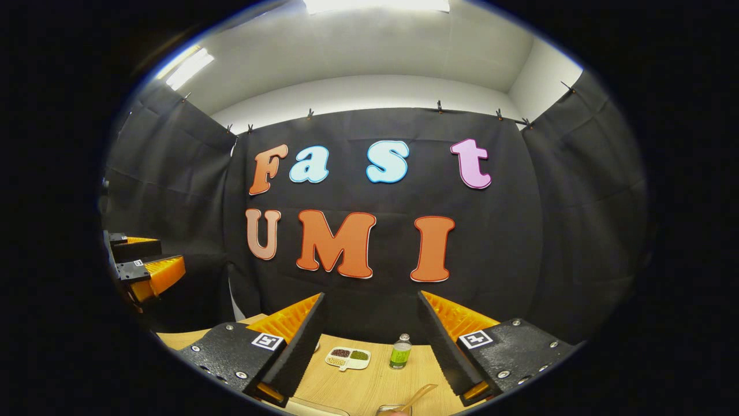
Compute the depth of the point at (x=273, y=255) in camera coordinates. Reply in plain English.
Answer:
Maybe 799 millimetres.
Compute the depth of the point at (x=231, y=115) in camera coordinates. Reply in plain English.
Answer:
Maybe 1295 millimetres.
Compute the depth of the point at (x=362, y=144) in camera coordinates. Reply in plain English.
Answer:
Maybe 833 millimetres.
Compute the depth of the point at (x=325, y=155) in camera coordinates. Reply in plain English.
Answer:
Maybe 822 millimetres.
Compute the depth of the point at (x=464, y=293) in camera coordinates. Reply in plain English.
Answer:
Maybe 623 millimetres.
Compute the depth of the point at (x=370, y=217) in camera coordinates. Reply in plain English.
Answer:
Maybe 754 millimetres.
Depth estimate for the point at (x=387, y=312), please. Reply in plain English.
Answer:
Roughly 670 millimetres from the viewpoint.
